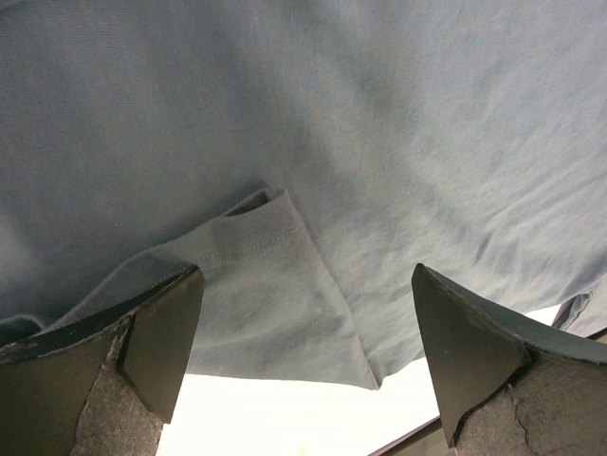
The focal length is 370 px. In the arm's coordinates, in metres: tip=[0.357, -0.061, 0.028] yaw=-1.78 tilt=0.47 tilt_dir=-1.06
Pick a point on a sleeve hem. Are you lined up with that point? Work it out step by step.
Sleeve hem: at (256, 241)
Going straight down, the gripper lands at: (290, 252)
Error right in the image: about -0.016 m
Error up in the image: about 0.011 m
Image right, in the arm's axes = (cos(yaw), sin(yaw)) = (cos(-1.78), sin(-1.78)) = (-0.208, -0.978)
Image up, in the arm's axes = (-sin(yaw), cos(yaw)) = (0.978, -0.208)
Move = error right * image right + error up * image up = -0.016 * (-0.208, -0.978) + 0.011 * (0.978, -0.208) = (0.014, 0.013) m
New position = tip + move = (0.357, -0.061) + (0.014, 0.013) = (0.371, -0.048) m
Distance to move = sqrt(0.014^2 + 0.013^2) = 0.019 m
Lined up (within 0.02 m)? 0.019 < 0.02, so yes
